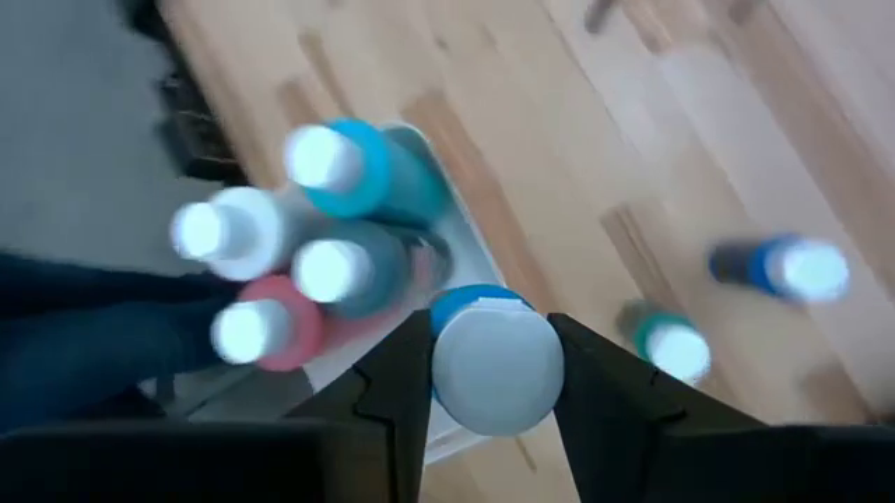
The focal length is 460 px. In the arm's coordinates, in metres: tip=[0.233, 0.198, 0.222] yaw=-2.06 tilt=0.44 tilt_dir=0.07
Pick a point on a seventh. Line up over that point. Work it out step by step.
Seventh: pixel (498, 366)
Spot straight below the gripper: (492, 331)
Gap right in the picture ≈ 0.004 m
Gap up in the picture ≈ -0.003 m
Picture right, in the arm's axes = (cos(yaw), sin(yaw)) = (cos(-2.06), sin(-2.06)) = (-0.470, -0.883)
Picture up, in the arm's axes = (-sin(yaw), cos(yaw)) = (0.883, -0.470)
Move = gap right × picture right + gap up × picture up = 0.004 × (-0.470, -0.883) + (-0.003) × (0.883, -0.470) = (-0.005, -0.002) m
Target = tip + move = (0.233, 0.198) + (-0.005, -0.002) = (0.228, 0.196) m
Length of the move = √((-0.005)² + (-0.002)²) = 0.005 m
Lined up before the move (within 0.02 m)? 0.005 < 0.02, so yes
